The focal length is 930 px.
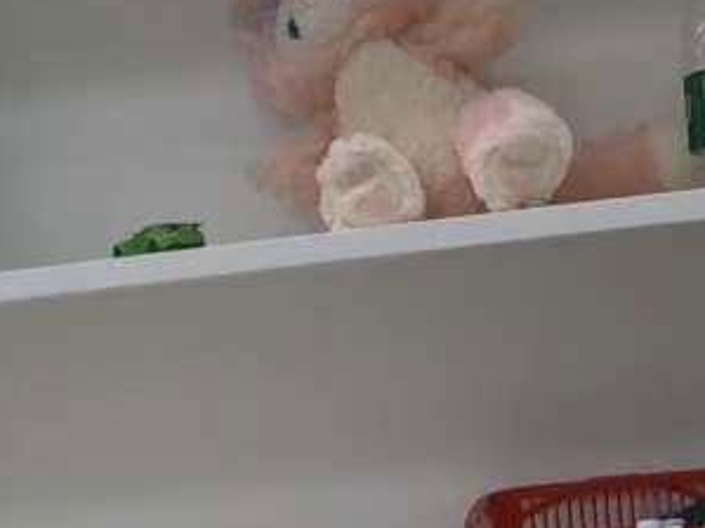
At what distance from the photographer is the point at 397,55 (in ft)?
2.35

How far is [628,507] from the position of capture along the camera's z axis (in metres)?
0.77

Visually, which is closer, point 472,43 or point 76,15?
point 472,43

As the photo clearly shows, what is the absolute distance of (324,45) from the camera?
73.1cm

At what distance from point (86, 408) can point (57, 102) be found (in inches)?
10.76

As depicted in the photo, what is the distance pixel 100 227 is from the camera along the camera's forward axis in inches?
34.43

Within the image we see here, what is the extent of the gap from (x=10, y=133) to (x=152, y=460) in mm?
317

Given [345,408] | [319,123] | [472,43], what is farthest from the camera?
[345,408]

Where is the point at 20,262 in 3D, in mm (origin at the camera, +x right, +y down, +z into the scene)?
(-295, 2, 890)

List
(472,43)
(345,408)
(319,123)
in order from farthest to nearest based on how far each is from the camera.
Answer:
(345,408), (319,123), (472,43)

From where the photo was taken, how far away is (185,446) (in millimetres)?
862

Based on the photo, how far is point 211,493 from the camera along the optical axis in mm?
857

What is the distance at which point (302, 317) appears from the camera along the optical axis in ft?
2.75

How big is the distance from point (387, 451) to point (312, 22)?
364 millimetres

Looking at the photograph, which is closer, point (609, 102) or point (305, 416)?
point (609, 102)

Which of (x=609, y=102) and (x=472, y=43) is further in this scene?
(x=609, y=102)

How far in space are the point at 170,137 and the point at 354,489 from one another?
1.148ft

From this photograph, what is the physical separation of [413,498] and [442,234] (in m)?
0.34

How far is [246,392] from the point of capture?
33.46 inches

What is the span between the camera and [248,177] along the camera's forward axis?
76.9 centimetres

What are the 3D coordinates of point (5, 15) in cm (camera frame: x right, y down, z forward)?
(-29.7, -21.3, 88.9)

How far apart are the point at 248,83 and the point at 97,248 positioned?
200 millimetres

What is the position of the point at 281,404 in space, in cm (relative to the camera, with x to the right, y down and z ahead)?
(-6.2, 12.7, 84.4)
